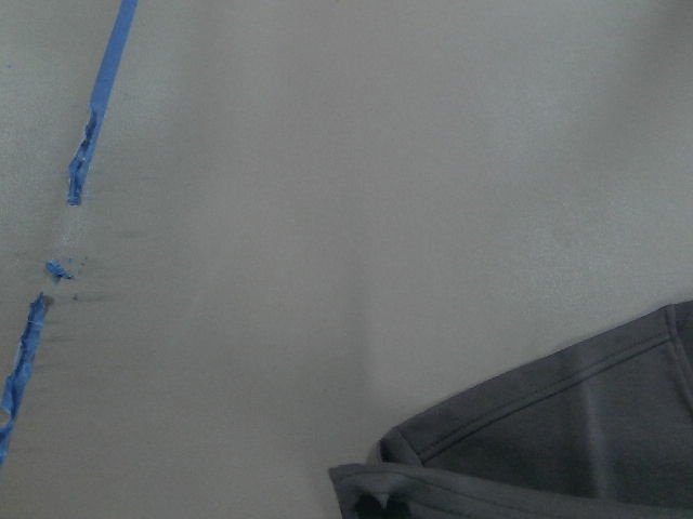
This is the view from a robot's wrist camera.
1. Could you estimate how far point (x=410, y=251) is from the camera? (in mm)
243 millimeters
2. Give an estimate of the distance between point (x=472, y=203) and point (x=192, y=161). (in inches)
5.7 inches
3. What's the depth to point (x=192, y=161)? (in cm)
25.9 centimeters
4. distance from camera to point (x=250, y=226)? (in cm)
24.7 centimeters
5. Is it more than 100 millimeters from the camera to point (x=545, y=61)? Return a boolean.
true
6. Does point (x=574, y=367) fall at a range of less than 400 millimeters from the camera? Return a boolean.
true
